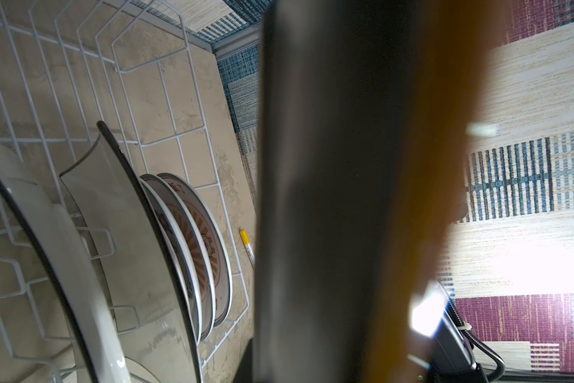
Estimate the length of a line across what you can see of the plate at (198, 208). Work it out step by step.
True span ≈ 15.4 cm
Edge pixels: (179, 177), (229, 310)
Apparent span = sqrt((229 - 179)^2 + (310 - 177)^2) = 142 px
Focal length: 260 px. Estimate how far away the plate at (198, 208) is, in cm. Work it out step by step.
Distance = focal length * true span / apparent span = 260 * 15.4 / 142 = 28.2 cm
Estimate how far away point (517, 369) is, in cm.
72.0
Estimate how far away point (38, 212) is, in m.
0.113
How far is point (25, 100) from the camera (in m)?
0.291
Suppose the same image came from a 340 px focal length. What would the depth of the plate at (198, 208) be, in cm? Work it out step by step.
Distance = focal length * true span / apparent span = 340 * 15.4 / 142 = 36.9 cm
